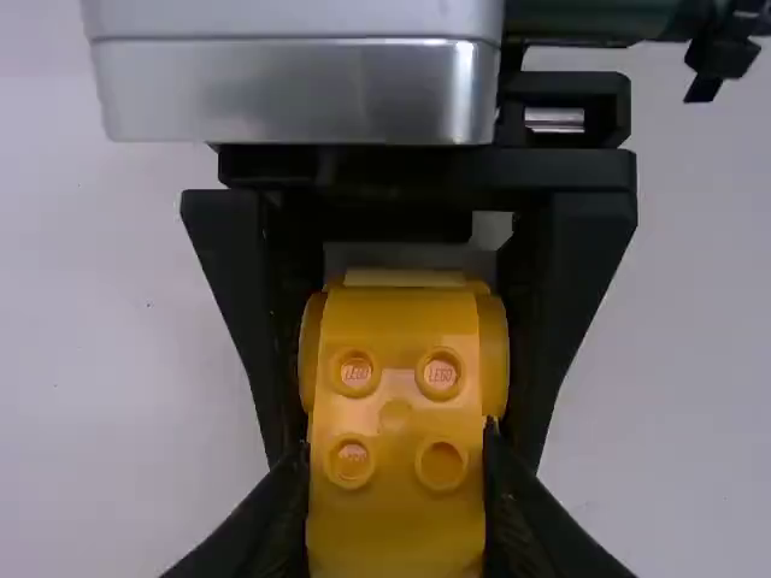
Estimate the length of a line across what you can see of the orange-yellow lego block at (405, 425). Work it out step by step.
Physical size ≈ 3.2 cm
Edges: (310, 425), (483, 425)
Size in the image = 483 - 310 = 173 px
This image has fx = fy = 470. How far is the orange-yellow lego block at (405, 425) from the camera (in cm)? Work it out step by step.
Distance from the camera = focal length * physical size / size in the image = 470 * 3.2 / 173 = 8.7 cm
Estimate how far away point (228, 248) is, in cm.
10.1
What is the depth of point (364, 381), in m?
0.089
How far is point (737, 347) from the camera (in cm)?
15.1
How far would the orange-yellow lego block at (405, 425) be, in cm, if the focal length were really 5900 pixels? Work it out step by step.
Distance from the camera = focal length * physical size / size in the image = 5900 * 3.2 / 173 = 109.1 cm
